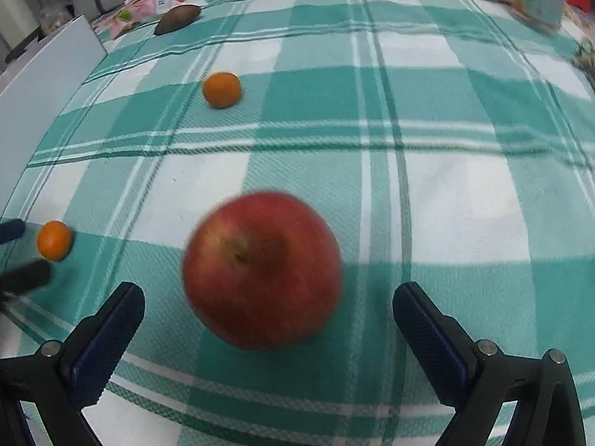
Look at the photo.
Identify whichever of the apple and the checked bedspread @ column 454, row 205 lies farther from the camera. The checked bedspread.
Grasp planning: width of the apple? 6.0 cm.
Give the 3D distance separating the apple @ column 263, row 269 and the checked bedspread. 12.1 cm.
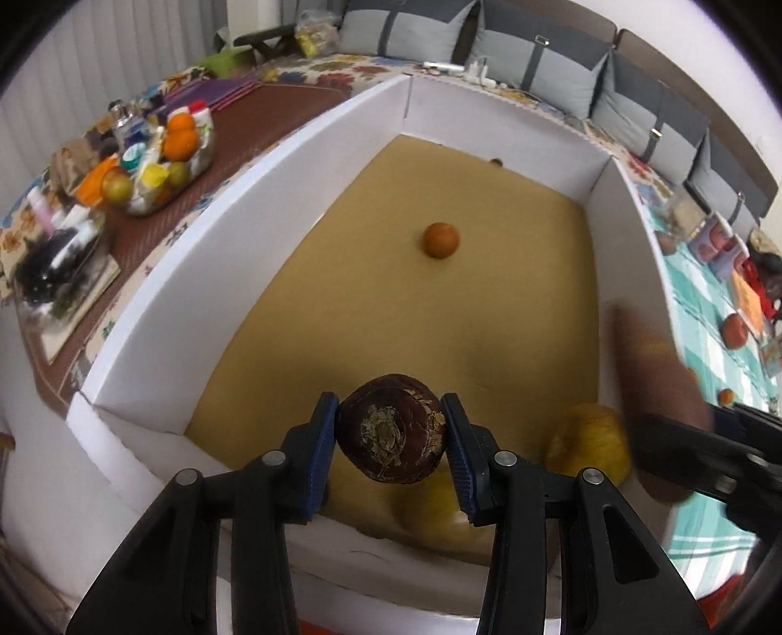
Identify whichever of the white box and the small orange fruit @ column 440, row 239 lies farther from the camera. The small orange fruit.
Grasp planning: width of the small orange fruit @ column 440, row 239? 3.2 cm.
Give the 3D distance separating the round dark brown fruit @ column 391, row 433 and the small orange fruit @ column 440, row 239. 18.8 cm.
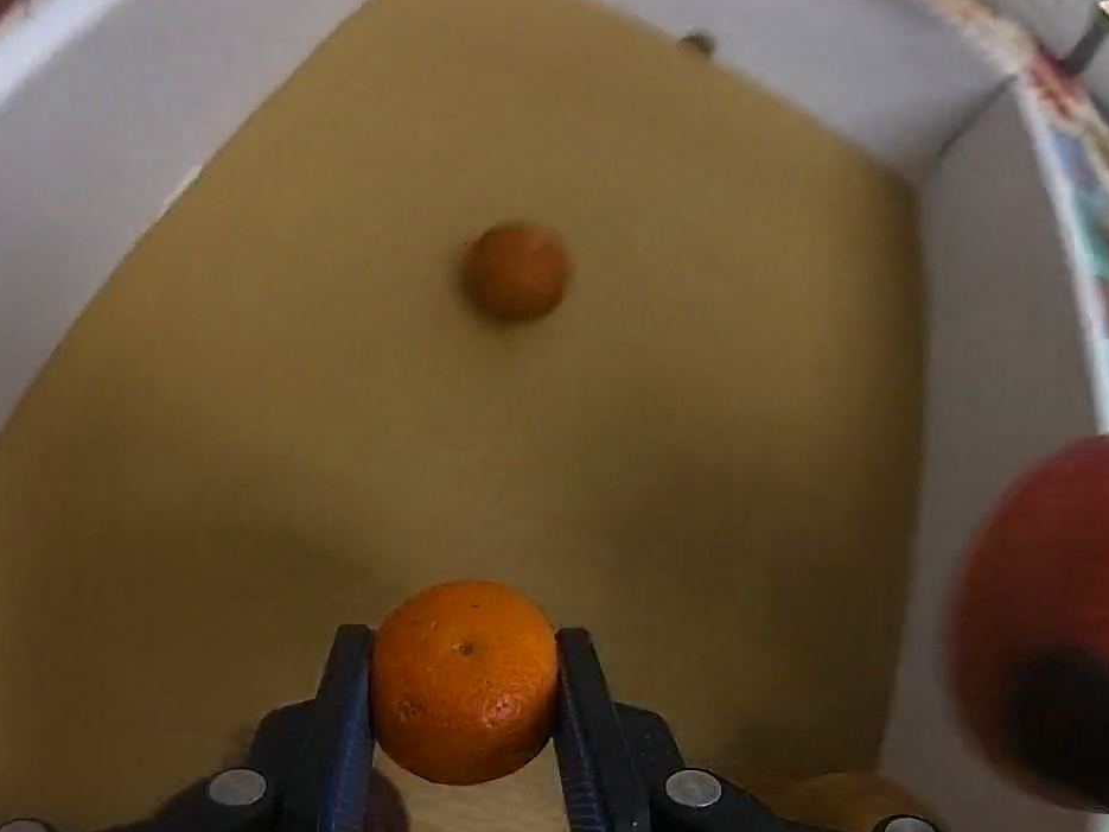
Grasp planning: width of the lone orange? 3.6 cm.
